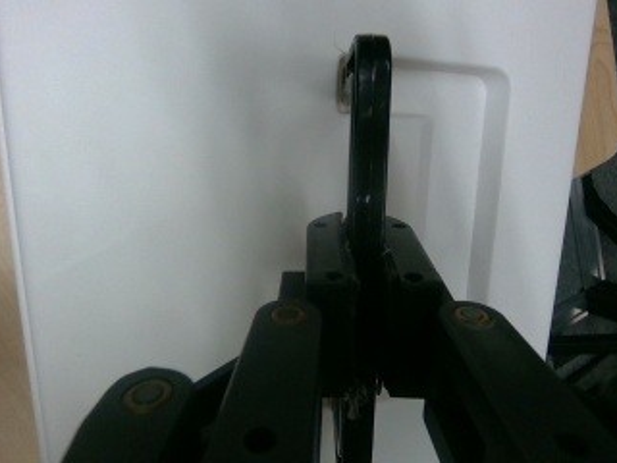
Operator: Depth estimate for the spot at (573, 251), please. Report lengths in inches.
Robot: Around 49.5 in
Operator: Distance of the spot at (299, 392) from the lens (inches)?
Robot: Around 2.2 in
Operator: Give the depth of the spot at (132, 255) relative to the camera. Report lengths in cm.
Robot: Around 20.2 cm
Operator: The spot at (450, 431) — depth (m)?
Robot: Around 0.069 m
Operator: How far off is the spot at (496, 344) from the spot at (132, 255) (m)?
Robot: Around 0.178 m
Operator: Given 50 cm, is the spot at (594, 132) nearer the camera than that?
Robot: Yes
